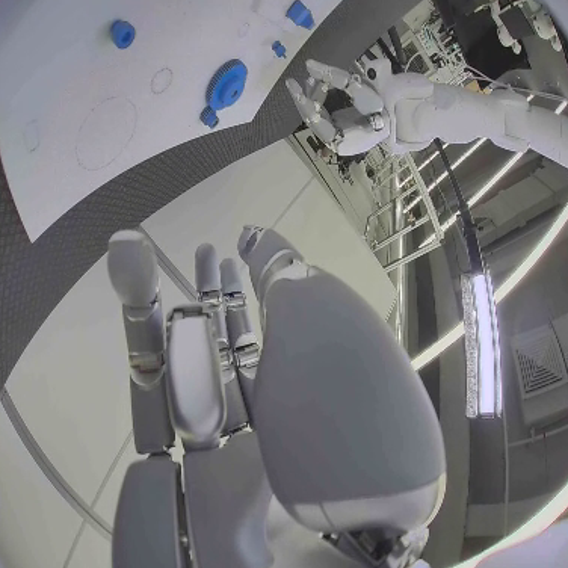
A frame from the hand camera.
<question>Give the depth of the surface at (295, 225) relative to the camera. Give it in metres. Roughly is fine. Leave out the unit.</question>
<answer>1.2</answer>
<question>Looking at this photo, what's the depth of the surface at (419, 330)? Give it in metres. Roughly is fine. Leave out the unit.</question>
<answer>2.3</answer>
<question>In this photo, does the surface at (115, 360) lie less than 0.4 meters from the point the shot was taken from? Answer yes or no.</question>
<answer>no</answer>
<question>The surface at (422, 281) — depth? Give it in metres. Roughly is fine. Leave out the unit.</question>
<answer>2.5</answer>
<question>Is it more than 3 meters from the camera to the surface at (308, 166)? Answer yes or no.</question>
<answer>no</answer>
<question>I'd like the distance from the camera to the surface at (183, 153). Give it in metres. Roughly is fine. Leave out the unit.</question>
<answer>0.3</answer>
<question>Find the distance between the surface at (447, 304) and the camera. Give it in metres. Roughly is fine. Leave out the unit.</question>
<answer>2.0</answer>
